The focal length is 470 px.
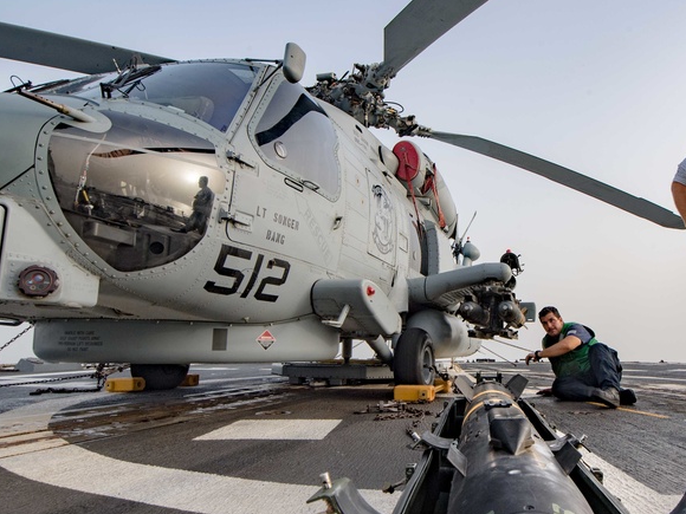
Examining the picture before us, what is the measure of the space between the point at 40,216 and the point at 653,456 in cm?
413

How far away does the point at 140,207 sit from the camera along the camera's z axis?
3565 mm

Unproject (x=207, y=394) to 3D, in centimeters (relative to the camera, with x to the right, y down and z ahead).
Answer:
(-190, 203, 707)

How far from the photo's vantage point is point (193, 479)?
8.52 ft

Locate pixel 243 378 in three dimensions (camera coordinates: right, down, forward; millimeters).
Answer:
(-2179, 2838, 10994)

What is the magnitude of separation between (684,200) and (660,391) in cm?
535

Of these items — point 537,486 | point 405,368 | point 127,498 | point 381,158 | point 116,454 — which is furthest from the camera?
point 381,158

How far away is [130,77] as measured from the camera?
15.9 feet

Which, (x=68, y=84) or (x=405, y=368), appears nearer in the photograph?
(x=68, y=84)

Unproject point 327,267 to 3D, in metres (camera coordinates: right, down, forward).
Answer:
(-0.13, 0.14, 5.23)

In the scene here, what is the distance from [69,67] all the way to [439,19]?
427 centimetres

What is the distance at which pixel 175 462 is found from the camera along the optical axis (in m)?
2.96

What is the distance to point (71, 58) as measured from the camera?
6.03 m

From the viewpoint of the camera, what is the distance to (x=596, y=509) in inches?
49.5

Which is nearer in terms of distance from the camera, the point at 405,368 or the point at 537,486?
the point at 537,486

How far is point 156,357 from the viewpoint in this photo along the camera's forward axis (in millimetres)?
4564

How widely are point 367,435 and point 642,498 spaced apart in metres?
2.05

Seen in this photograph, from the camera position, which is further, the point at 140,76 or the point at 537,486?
the point at 140,76

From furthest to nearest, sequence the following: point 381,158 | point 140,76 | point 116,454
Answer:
1. point 381,158
2. point 140,76
3. point 116,454

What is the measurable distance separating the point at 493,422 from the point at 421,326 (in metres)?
5.44

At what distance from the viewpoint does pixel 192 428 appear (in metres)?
4.11

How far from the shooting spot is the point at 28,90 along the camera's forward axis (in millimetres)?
4540

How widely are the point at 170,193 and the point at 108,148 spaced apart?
464 mm
